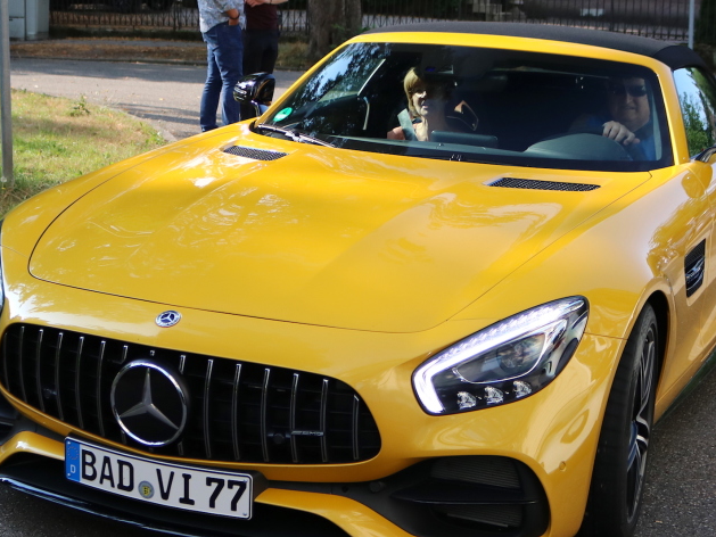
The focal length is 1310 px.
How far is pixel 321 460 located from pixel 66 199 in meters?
1.50

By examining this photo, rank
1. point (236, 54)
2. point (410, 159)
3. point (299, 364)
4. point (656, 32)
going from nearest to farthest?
point (299, 364), point (410, 159), point (236, 54), point (656, 32)

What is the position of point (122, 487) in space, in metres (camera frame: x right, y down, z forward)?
(-0.60, 0.56, 3.32)

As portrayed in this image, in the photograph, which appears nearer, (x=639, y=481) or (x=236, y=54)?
(x=639, y=481)

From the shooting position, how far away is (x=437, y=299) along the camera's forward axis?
3354mm

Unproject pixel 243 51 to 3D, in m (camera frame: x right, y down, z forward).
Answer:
(-0.99, -1.87, 11.30)

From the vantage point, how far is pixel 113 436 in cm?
336

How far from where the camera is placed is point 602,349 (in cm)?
340

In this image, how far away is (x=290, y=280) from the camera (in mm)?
3448

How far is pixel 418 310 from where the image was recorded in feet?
10.9

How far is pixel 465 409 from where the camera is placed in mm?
3160

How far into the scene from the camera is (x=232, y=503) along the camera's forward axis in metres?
3.22

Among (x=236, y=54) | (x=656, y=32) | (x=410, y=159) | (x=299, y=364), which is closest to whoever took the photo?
(x=299, y=364)

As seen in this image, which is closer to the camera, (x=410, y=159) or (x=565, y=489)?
(x=565, y=489)

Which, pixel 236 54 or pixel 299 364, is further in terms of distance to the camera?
pixel 236 54

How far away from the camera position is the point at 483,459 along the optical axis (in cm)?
322

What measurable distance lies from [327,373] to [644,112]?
2.06 metres

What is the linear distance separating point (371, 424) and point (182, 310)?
0.58 meters

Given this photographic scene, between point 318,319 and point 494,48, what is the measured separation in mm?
2041

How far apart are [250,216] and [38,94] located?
1087 centimetres

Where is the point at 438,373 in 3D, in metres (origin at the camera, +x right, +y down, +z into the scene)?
(0.19, 0.25, 3.18)

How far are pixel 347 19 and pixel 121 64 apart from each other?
379 centimetres

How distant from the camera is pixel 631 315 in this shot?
11.6 feet
